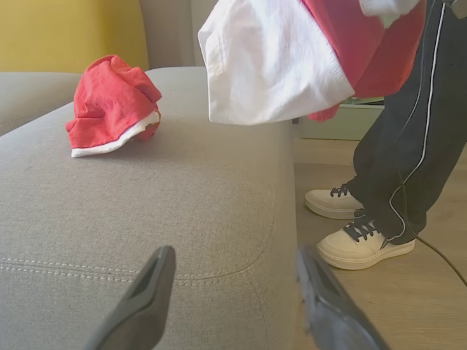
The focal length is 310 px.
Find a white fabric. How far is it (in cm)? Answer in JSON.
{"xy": [276, 76], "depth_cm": 25.0}
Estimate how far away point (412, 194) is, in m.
0.711
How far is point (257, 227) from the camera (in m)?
0.351
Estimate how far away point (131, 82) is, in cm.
37.9
